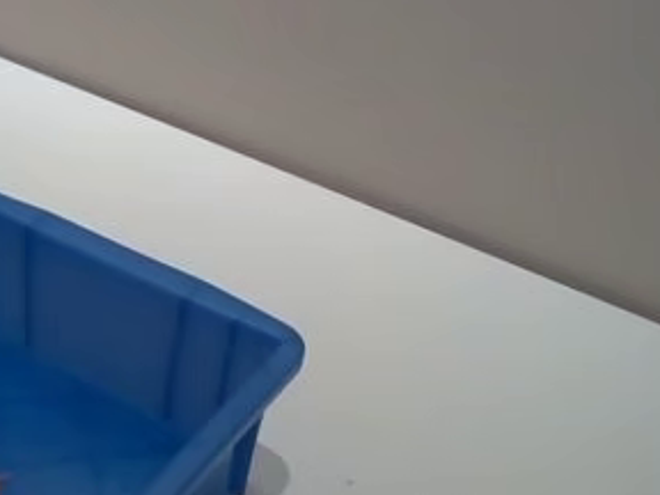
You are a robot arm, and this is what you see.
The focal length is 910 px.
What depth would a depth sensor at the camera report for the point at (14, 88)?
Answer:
The camera is 61.7 cm from the point at (14, 88).
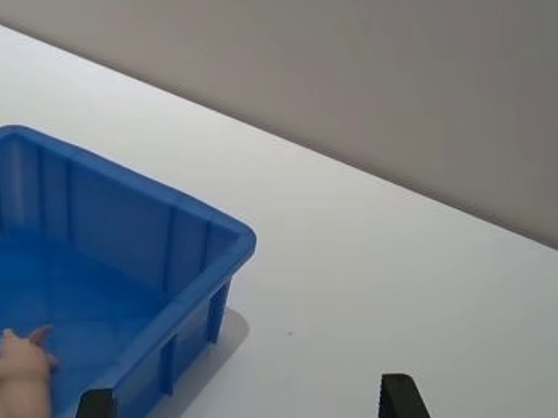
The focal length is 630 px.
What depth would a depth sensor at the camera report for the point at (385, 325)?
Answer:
The camera is 40.9 cm from the point at (385, 325).
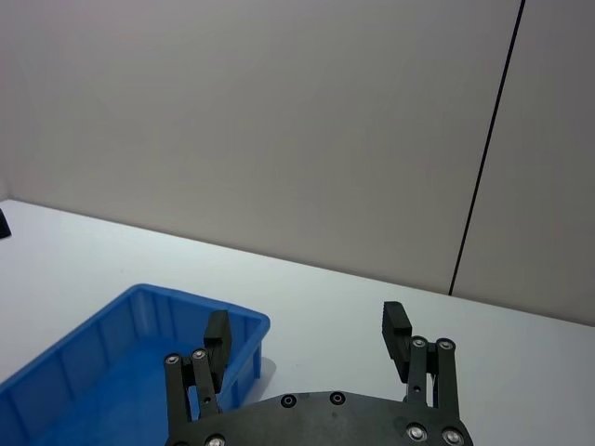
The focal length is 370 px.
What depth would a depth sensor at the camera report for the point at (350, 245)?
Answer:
The camera is 60.3 cm from the point at (350, 245).
